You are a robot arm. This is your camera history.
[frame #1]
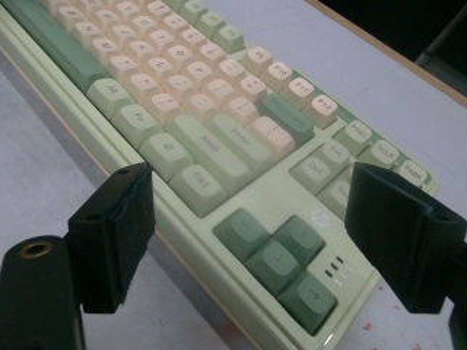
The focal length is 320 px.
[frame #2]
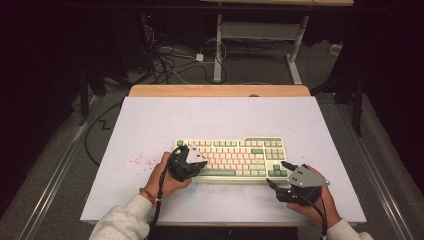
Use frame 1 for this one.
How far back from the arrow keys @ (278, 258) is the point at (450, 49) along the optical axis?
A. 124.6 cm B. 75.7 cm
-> A. 124.6 cm
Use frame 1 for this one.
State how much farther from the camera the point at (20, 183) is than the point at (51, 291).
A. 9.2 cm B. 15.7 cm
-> A. 9.2 cm
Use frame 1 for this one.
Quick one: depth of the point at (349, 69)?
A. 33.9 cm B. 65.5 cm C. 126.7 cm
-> A. 33.9 cm
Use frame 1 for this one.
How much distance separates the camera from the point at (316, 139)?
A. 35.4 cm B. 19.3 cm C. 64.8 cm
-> B. 19.3 cm
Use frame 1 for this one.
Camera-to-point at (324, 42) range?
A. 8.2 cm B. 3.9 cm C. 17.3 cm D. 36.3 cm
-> D. 36.3 cm
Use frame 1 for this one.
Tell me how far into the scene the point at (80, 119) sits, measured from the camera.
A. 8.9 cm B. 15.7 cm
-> B. 15.7 cm
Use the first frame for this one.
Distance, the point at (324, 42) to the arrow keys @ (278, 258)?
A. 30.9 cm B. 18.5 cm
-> A. 30.9 cm
